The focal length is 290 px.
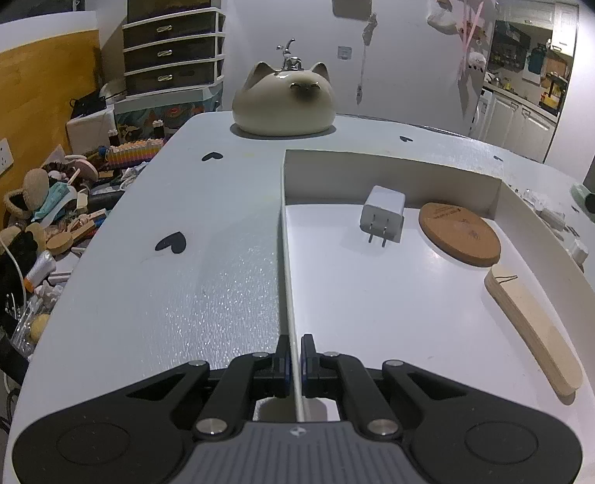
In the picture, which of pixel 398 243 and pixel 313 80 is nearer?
pixel 398 243

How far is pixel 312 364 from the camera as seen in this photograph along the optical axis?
3.94 inches

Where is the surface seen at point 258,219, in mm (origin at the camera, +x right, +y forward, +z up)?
(-36, 267, 21)

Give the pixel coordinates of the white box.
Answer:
[286, 263]

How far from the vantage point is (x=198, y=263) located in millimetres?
218

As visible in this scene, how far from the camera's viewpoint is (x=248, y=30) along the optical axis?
894 millimetres

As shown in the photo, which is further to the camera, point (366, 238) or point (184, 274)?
point (366, 238)

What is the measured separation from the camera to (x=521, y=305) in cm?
18.0

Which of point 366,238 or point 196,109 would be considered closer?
point 366,238

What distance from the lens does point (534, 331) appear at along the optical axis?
0.529 ft

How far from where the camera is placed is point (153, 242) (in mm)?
235

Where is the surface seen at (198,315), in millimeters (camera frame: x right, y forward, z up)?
(-66, 181, -48)

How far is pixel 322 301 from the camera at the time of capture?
7.70 inches

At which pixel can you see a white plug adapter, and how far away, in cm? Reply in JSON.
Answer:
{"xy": [382, 212], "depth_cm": 24.6}

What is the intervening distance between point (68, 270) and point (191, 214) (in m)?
0.400

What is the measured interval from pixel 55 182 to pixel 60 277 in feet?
1.297

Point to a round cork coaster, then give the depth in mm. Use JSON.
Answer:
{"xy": [459, 233], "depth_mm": 257}

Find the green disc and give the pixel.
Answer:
[580,192]

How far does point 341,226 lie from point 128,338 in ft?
0.647

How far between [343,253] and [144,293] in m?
0.159

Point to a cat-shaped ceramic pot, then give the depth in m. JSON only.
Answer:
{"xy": [284, 101], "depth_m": 0.403}

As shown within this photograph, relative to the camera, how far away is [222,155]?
378 mm
